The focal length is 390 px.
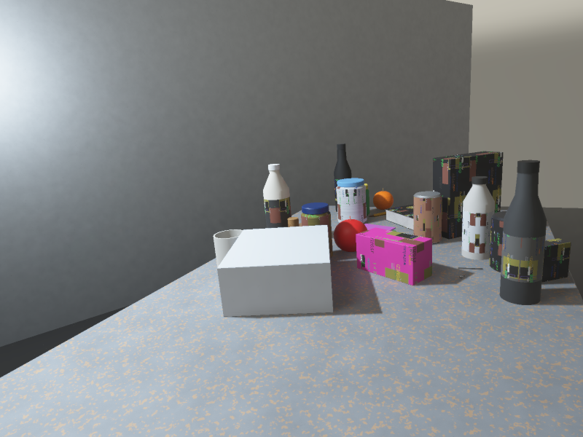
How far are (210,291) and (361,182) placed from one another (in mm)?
579

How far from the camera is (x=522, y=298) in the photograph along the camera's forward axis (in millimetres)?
638

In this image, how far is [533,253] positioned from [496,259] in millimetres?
156

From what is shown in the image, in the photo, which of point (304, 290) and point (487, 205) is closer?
point (304, 290)

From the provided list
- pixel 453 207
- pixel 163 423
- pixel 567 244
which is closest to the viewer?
pixel 163 423

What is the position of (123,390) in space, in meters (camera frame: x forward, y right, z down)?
(0.511, -0.219, 0.224)

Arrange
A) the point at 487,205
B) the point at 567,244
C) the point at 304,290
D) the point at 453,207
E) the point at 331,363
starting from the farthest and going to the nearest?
the point at 453,207 → the point at 487,205 → the point at 567,244 → the point at 304,290 → the point at 331,363

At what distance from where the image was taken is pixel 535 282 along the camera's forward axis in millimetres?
630

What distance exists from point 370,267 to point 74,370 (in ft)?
1.816

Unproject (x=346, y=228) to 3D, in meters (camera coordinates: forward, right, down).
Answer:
(0.922, 0.129, 0.023)

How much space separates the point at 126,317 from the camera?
0.711 m

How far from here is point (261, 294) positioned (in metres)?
0.668

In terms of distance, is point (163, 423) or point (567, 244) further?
point (567, 244)

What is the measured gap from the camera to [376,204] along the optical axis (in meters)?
1.325

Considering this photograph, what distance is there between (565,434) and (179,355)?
0.477m

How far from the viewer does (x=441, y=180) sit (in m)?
0.977

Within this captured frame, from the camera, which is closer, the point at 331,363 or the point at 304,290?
the point at 331,363

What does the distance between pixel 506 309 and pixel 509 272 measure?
0.195 ft

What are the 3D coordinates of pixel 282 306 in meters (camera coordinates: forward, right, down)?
(0.671, -0.016, 0.152)

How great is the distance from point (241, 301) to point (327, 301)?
14.7cm

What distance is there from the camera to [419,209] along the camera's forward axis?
0.949 m

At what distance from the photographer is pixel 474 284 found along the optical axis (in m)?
0.729

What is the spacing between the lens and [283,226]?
1023 millimetres
